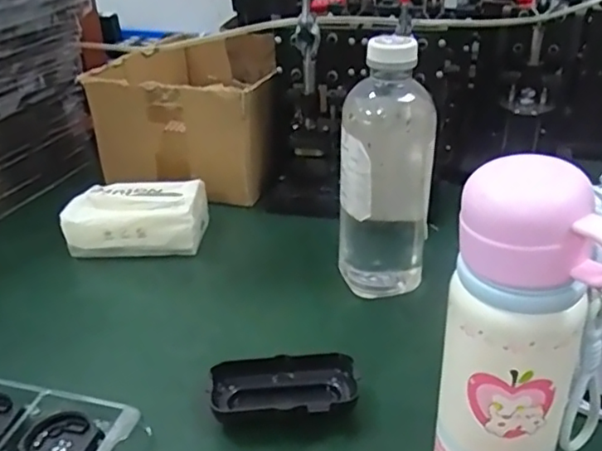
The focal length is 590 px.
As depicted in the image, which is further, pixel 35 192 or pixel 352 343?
pixel 35 192

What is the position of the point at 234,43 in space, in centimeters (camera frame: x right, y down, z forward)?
(-10.8, -29.6, 96.6)

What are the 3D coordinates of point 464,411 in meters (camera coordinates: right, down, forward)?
(0.097, 0.110, 0.351)

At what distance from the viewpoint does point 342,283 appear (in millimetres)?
589

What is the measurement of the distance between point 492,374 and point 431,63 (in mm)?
434

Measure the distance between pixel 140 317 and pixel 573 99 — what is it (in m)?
0.647

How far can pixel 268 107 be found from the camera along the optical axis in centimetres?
72.9

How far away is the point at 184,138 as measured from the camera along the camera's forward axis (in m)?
0.718

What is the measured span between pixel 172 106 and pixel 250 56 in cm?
32.1

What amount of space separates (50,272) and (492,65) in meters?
0.597

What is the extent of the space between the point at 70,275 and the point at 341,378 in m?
0.330

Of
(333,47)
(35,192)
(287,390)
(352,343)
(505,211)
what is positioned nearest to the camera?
(505,211)

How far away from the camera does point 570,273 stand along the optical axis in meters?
0.295

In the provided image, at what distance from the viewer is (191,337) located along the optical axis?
0.521 meters

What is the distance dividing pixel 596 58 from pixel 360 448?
2.063ft

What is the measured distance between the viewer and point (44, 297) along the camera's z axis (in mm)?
608

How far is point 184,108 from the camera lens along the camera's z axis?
0.706 metres

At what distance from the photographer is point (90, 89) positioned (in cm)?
72.1

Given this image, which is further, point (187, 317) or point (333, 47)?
point (333, 47)

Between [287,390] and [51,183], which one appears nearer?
[287,390]

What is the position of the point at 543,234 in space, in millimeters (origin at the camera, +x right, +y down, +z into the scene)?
(116, 4, 284)

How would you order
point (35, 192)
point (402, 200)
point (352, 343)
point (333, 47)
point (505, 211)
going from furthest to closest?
1. point (35, 192)
2. point (333, 47)
3. point (402, 200)
4. point (352, 343)
5. point (505, 211)

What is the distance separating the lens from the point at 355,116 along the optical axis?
50.6 cm
